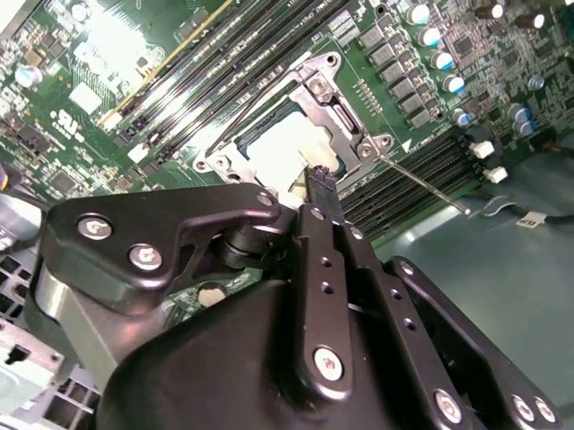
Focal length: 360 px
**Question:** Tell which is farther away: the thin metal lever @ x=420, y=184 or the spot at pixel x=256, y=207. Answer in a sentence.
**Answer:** From the camera's viewpoint, the farther of the thin metal lever @ x=420, y=184 and the spot at pixel x=256, y=207 is the thin metal lever @ x=420, y=184.

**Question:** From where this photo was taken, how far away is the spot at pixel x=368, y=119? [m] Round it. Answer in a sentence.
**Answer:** The depth of the spot at pixel x=368, y=119 is 0.20 metres.

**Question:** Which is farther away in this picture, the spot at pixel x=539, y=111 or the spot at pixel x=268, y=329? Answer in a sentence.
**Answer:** Of the two, the spot at pixel x=539, y=111 and the spot at pixel x=268, y=329, the farther is the spot at pixel x=539, y=111.

